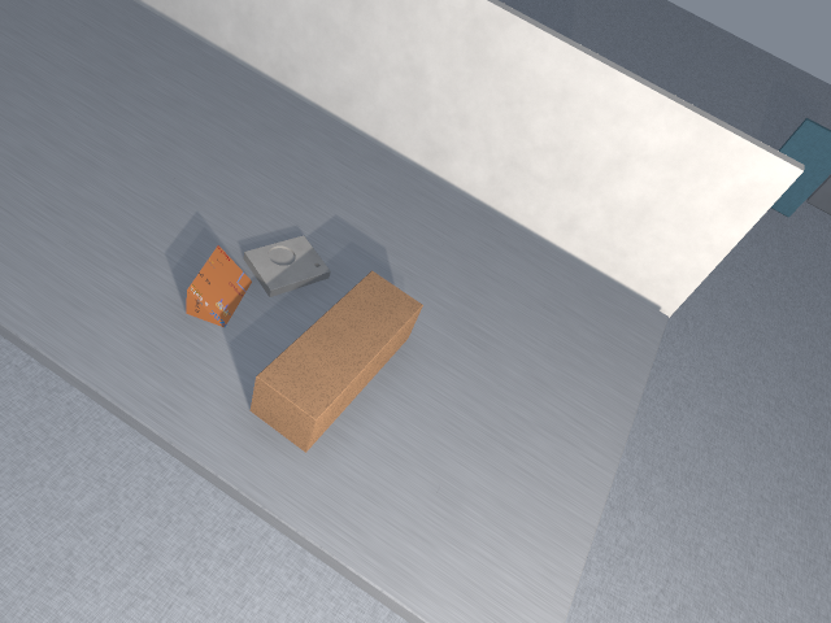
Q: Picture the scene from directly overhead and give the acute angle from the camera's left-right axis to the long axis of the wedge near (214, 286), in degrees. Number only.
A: 77
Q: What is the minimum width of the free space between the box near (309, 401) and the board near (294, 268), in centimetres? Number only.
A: 6.4
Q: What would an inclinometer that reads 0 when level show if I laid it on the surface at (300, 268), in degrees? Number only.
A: 1
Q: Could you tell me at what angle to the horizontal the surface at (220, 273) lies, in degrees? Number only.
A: 42
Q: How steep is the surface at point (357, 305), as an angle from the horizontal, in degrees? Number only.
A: 0
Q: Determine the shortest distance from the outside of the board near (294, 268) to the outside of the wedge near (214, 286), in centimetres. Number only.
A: 0.8
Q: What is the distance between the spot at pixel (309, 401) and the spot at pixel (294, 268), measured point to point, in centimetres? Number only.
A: 26.4
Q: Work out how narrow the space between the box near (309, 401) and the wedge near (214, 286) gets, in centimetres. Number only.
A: 10.6
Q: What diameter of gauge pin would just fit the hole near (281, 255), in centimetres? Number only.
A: 3.9
